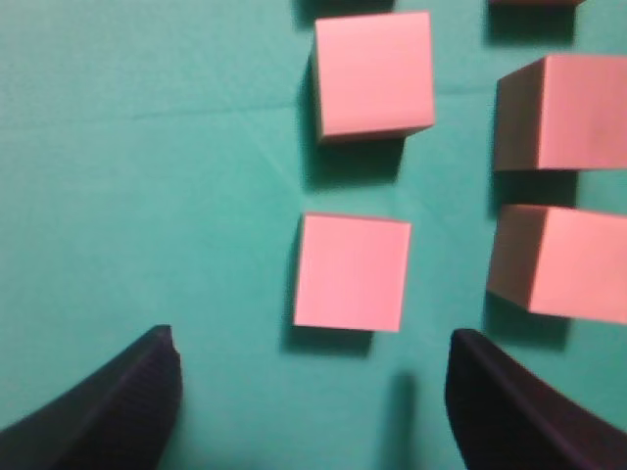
**Tell me how far into the scene the cubes at <351, 271> sits, measured from the camera. Use m. Leave out the unit.**
0.137

**depth of the spot at pixel <374, 86>
Use m. Leave out the unit.**
0.130

**which of the spot at pixel <571, 215> and the spot at pixel <231, 21> does the camera see from farther away**
spot at pixel <231, 21>

**please estimate depth for the spot at pixel <214, 255>
Use m. Leave out the unit.**
0.163

**How far back from the spot at pixel <368, 288> is the spot at pixel <307, 150> along the optical axis in m? Leave out the unit.**
0.024

**Work out how far the spot at pixel <355, 172> is from the camera's viewpoint. Use m. Leave out the unit.**
0.162

**What's the spatial distance between the cubes at <351, 271> and the spot at pixel <355, 172> in m? Leave out the unit.**
0.040

